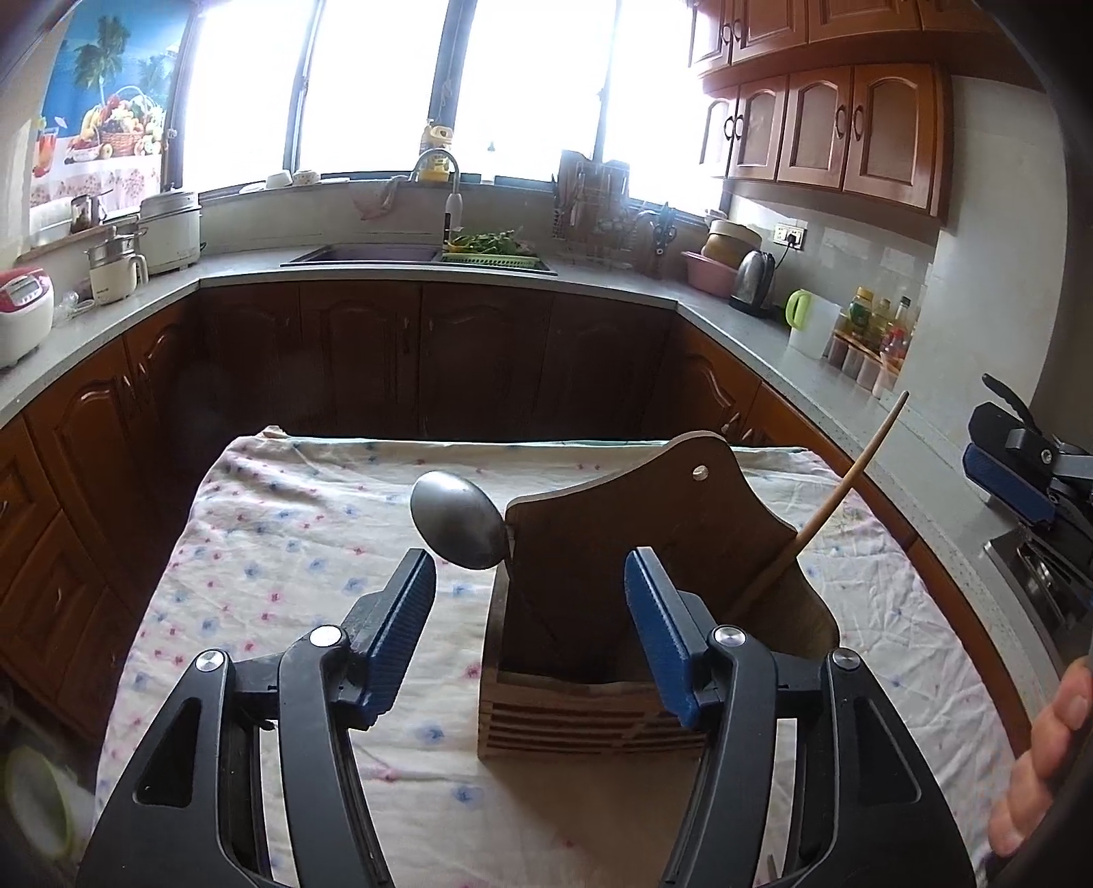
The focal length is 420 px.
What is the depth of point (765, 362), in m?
0.740
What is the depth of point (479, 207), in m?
1.370
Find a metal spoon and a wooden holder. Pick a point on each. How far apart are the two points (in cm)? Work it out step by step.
Metal spoon: pixel (457, 519), depth ≈ 12.1 cm
Wooden holder: pixel (598, 698), depth ≈ 13.1 cm
Difference across the image ≈ 8.3 cm
Depth difference = 13.1 - 12.1 = 1.0 cm
Distance = √(difference across the image² + depth difference²) = √(8.3² + 1.0²) = 8.4 cm
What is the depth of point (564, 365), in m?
1.185
